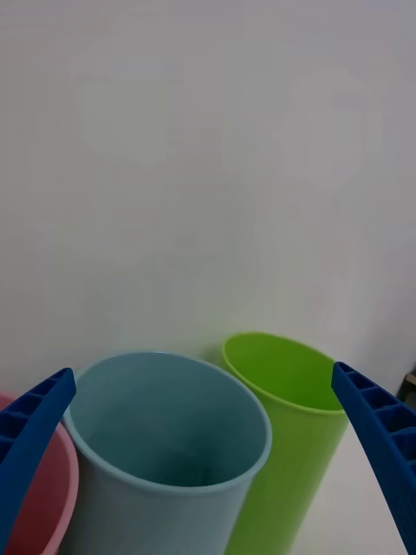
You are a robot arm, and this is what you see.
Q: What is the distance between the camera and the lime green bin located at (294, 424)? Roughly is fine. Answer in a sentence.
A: The estimated depth of the lime green bin located at (294, 424) from the camera is 32 centimetres.
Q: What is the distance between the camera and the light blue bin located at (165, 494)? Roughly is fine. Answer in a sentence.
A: The estimated depth of the light blue bin located at (165, 494) from the camera is 20 centimetres.
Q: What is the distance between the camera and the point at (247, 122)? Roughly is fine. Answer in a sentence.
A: The estimated depth of the point at (247, 122) from the camera is 35 centimetres.
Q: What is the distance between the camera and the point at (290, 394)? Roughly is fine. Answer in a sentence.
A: The estimated depth of the point at (290, 394) from the camera is 47 centimetres.
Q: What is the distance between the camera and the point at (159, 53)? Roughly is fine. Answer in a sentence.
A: The estimated depth of the point at (159, 53) from the camera is 27 centimetres.
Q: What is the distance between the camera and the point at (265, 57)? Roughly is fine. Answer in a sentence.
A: The estimated depth of the point at (265, 57) from the camera is 34 centimetres.
